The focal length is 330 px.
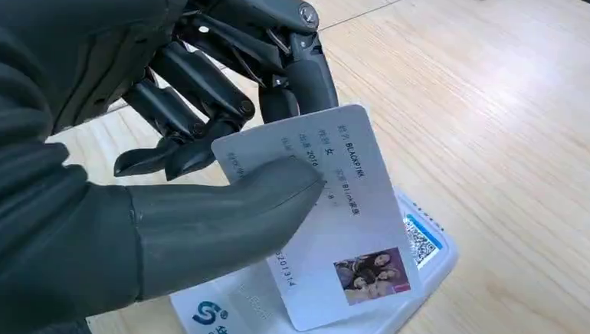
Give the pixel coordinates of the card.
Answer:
(337,230)

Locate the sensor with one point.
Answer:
[221,314]

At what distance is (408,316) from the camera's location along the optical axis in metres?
0.150

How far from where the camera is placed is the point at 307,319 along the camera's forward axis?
5.30 inches

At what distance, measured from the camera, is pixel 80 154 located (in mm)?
198

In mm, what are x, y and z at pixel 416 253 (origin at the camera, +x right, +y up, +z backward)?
(58, -42, -159)

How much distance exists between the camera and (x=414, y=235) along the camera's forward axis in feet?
0.539

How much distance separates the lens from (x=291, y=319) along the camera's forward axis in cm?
13.5

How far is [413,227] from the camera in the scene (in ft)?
0.545

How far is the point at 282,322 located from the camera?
0.452 feet

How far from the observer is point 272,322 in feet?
0.450
